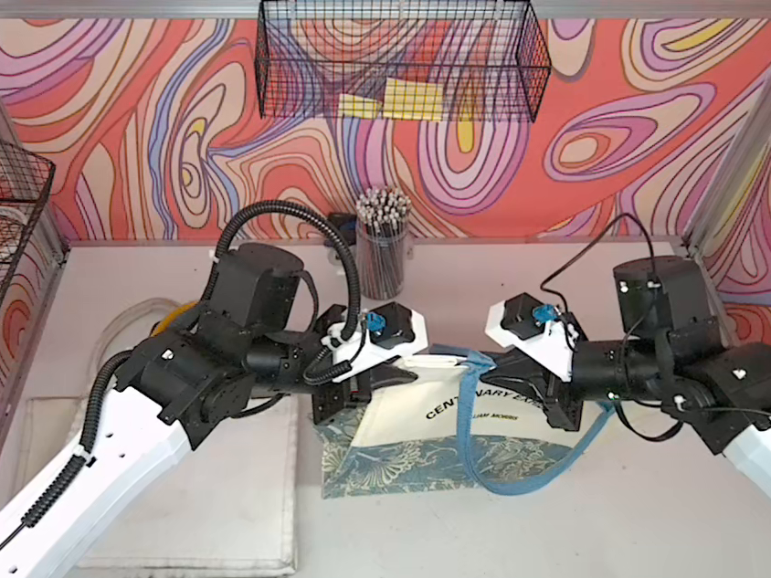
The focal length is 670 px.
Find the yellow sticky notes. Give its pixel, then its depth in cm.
(402, 99), 93.3 cm
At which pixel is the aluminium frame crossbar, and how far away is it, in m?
(29, 0), 0.910 m
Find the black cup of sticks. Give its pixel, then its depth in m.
(385, 214), 1.017 m
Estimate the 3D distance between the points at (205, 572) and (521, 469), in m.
0.43
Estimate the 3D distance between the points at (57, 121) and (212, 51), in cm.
28.2
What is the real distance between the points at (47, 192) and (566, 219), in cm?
88.4
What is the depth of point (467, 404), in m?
0.69
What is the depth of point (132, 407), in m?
0.48
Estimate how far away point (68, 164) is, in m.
1.14
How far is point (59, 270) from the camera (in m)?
1.23
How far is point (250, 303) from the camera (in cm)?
52.3
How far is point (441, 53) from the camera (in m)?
1.00
